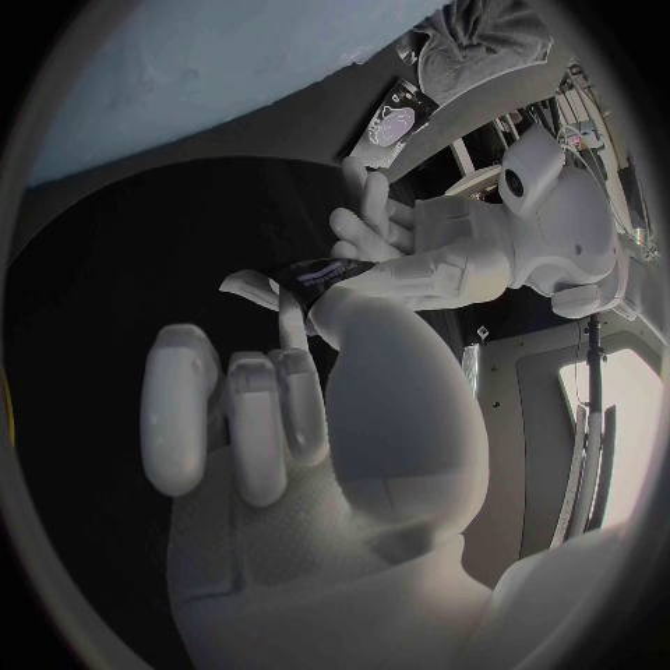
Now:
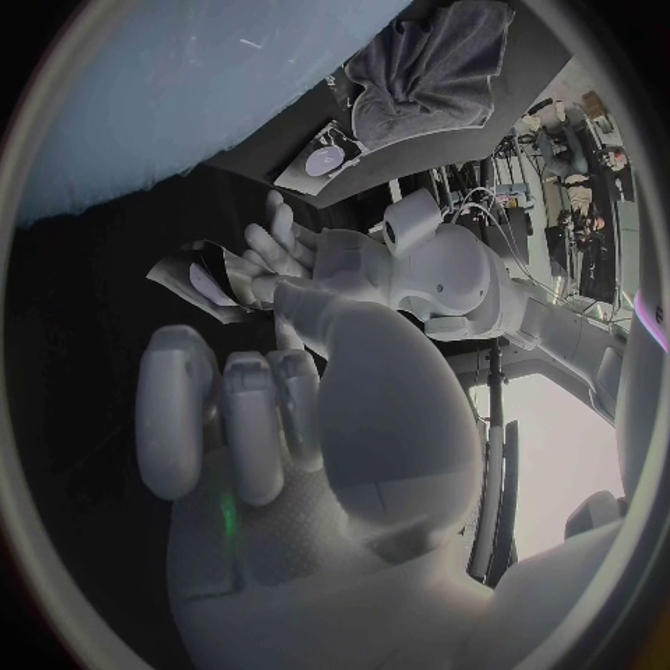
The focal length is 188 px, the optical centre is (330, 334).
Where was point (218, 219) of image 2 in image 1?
[288, 215]
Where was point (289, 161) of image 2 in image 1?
[359, 134]
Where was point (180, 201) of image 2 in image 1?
[248, 205]
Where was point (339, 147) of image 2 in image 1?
[409, 107]
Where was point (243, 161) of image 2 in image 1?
[311, 143]
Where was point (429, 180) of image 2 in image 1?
[494, 132]
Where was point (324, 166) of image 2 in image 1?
[395, 133]
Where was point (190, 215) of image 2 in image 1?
[260, 216]
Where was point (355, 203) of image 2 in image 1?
[418, 174]
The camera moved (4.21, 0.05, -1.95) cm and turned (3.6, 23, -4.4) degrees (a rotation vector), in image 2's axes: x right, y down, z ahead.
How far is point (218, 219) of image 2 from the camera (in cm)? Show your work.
Same point in image 1: (288, 215)
Lens distortion: too large to triangulate
Depth by eye ~ 57.4 cm
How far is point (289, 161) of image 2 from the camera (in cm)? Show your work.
Same point in image 1: (359, 134)
Lens distortion: too large to triangulate
Depth by eye ~ 31.3 cm
